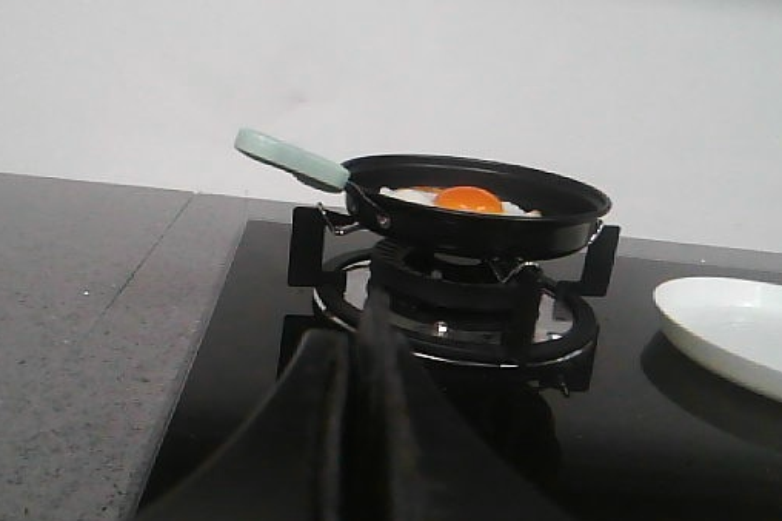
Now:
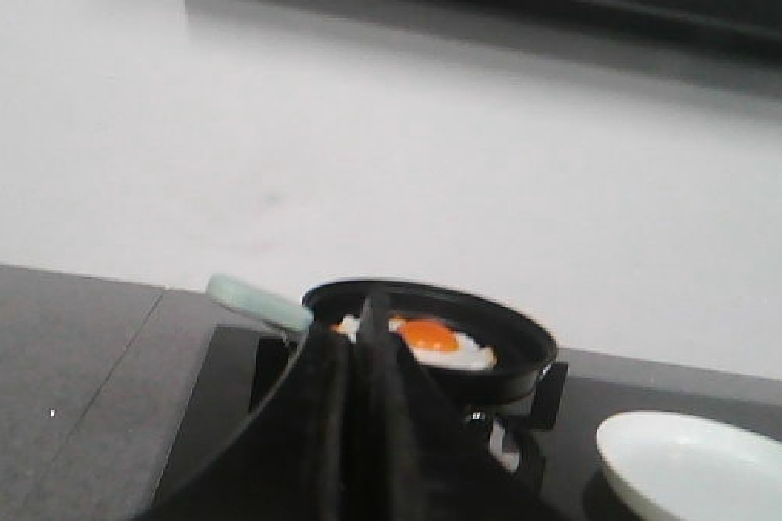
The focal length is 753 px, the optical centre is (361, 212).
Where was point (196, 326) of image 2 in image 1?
[228, 222]
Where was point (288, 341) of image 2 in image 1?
[324, 210]
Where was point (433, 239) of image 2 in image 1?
[467, 128]
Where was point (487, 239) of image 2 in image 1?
[524, 125]
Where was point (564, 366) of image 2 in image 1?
[615, 230]
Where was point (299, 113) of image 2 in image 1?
out of view
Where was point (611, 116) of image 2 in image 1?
out of view
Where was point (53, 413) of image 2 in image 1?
[87, 293]
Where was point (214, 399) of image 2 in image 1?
[251, 280]
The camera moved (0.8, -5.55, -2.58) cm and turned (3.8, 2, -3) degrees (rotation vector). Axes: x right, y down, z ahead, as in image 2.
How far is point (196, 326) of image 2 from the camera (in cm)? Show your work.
In image 1: (228, 222)
Lens distortion: small
With the camera's turn undone = (228, 222) rotated by (-3.8, -2, 3) degrees = (199, 265)
Parallax in y = 265 − 326 = -61 px
Pixels from centre = 265 − 212 = 53 px
Depth = (focal length × move down − pixels from centre × move ahead) ÷ parallax = (753 × (-5.55) − 53 × (-2.58)) ÷ (-61) = (-4179.15 − (-136.74)) ÷ (-61) = -4042.41 ÷ (-61) = 66.3 cm
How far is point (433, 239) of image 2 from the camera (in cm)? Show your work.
In image 1: (467, 128)
Lens distortion: small
With the camera's turn undone = (467, 128) rotated by (-3.8, -2, 3) degrees = (443, 183)
Parallax in y = 183 − 239 = -56 px
Pixels from centre = 183 − 212 = -29 px
Depth = (focal length × move down − pixels from centre × move ahead) ÷ parallax = (753 × (-5.55) − (-29) × (-2.58)) ÷ (-56) = (-4179.15 − 74.82) ÷ (-56) = -4253.97 ÷ (-56) = 76.0 cm
